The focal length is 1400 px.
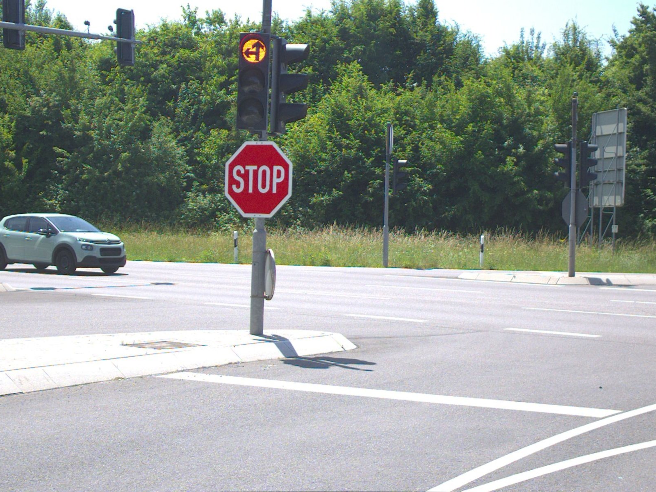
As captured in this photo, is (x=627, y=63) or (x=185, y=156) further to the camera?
(x=627, y=63)

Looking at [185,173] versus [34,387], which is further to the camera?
[185,173]

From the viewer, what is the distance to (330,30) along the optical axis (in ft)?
224

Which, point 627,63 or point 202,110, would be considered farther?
point 627,63

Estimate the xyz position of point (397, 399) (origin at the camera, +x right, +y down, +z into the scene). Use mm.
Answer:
(611, 1337, 12366)

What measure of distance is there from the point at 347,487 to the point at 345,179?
5205 centimetres

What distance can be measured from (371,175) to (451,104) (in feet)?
17.1

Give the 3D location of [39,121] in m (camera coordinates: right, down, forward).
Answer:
(-12.93, -5.53, 62.84)

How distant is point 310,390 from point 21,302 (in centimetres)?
1204

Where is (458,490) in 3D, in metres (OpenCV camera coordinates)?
(0.75, 1.39, 8.08)

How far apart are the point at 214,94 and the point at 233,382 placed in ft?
182

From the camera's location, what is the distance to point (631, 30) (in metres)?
69.5

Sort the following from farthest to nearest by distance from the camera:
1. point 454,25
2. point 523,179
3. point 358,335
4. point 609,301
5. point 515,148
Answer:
point 454,25 → point 515,148 → point 523,179 → point 609,301 → point 358,335

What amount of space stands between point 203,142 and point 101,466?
55.8 meters

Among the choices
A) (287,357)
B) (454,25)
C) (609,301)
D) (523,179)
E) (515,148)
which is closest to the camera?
(287,357)

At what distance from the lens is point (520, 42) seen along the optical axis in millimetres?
69612

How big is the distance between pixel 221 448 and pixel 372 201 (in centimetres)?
5036

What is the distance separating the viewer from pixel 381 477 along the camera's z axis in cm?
845

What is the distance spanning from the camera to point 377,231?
4845 centimetres

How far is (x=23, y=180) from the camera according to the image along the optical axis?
61.1 m

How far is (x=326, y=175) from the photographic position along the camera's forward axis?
6010 centimetres

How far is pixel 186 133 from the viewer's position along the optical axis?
2438 inches

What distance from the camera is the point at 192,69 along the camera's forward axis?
66.9 m
